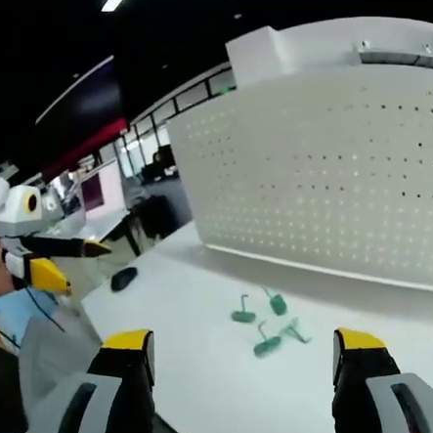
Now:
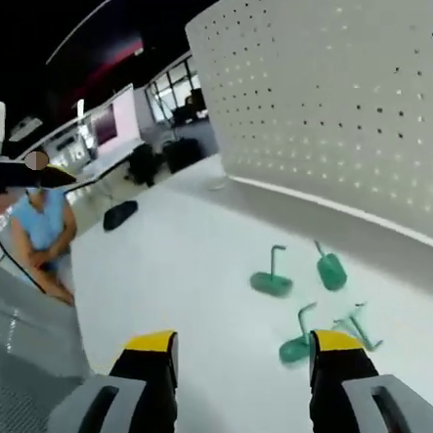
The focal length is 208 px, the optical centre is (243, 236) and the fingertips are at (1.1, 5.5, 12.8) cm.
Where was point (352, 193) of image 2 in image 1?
[306, 252]
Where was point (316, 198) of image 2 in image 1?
[275, 260]
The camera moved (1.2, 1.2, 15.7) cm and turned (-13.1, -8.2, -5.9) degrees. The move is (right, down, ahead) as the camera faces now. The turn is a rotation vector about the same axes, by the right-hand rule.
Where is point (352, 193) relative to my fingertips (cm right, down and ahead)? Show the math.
In image 1: (306, 252)
Lens distortion: too large to triangulate
Estimated depth ≈ 25.1 cm
Right of the camera ≈ 14.9 cm
Down from the camera ≈ -5.9 cm
Offset = (right, down, depth) - fingertips = (14.9, -5.9, 25.1) - (1.1, 5.5, 12.8) = (13.8, -11.4, 12.3) cm
Between the fingers? no
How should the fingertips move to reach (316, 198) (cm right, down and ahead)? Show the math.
In image 1: (275, 260)
Lens distortion: too large to triangulate
Estimated depth ≈ 30.5 cm
Right of the camera ≈ 11.3 cm
Down from the camera ≈ -5.8 cm
Offset = (right, down, depth) - fingertips = (11.3, -5.8, 30.5) - (1.1, 5.5, 12.8) = (10.2, -11.3, 17.7) cm
Between the fingers? no
